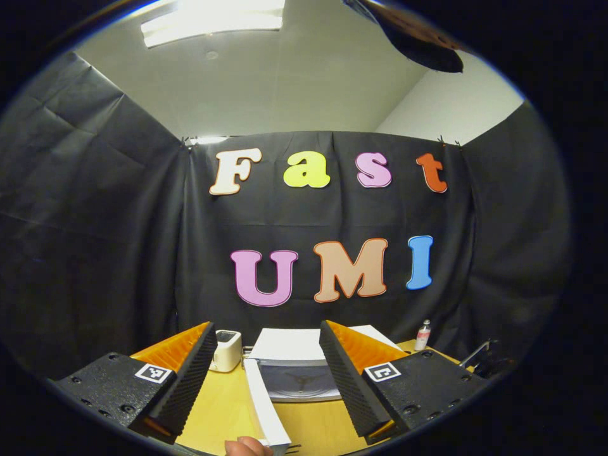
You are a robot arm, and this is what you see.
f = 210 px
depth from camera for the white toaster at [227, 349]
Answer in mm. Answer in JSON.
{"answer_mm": 545}

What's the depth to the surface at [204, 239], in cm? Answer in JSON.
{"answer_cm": 87.5}

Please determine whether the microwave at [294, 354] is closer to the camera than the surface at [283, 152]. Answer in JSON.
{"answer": true}

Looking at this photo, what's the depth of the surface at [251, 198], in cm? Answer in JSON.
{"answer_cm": 94.9}

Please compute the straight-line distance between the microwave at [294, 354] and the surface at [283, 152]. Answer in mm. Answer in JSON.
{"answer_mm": 1041}

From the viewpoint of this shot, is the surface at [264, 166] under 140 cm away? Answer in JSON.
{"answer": true}

